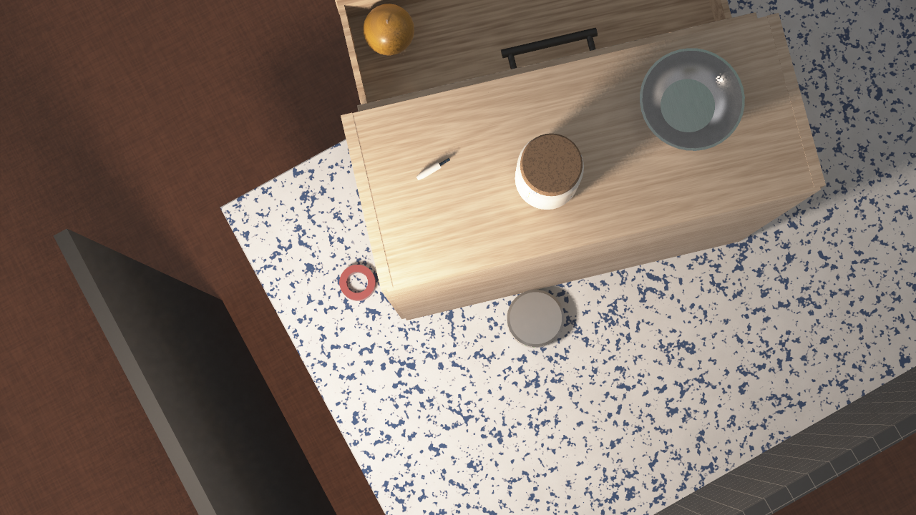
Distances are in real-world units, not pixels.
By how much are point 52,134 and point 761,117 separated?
5.935 ft

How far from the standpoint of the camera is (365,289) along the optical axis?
197.5 cm

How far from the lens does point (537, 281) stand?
6.084 ft

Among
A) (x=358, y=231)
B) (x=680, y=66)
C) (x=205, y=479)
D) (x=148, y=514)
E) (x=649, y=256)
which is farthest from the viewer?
(x=148, y=514)

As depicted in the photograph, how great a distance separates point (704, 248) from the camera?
1974mm

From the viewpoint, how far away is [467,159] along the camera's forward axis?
1.546 meters

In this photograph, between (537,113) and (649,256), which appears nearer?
(537,113)

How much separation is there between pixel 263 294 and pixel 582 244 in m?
1.410

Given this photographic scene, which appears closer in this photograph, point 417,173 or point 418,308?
point 417,173

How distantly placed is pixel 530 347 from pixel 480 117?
1.703 feet

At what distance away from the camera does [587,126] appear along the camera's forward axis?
5.082ft

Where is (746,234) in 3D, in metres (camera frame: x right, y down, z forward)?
(0.413, -0.033, 1.899)

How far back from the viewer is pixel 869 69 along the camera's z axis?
202.7cm

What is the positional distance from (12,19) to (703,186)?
1906 millimetres

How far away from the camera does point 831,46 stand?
203.2 cm

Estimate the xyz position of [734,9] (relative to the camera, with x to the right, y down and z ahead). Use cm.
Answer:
(42.6, -38.2, 204.0)

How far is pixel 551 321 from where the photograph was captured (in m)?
1.951
